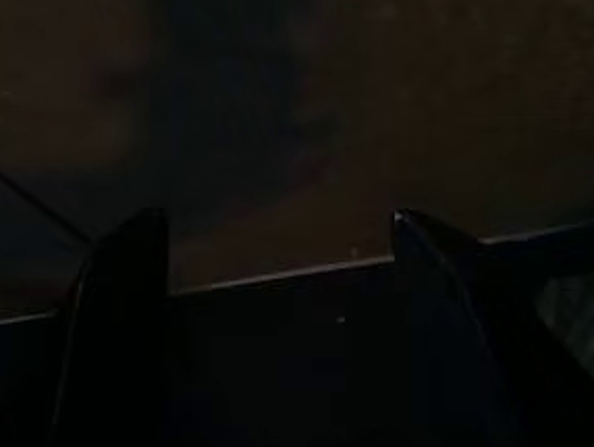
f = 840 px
From where the picture was taken, the spot at pixel (154, 129) is about 380 millimeters away.
From where the picture was taken, the spot at pixel (547, 204) is about 615 millimeters away.
From where the picture was taken, the spot at pixel (121, 65) is about 315 millimeters away.
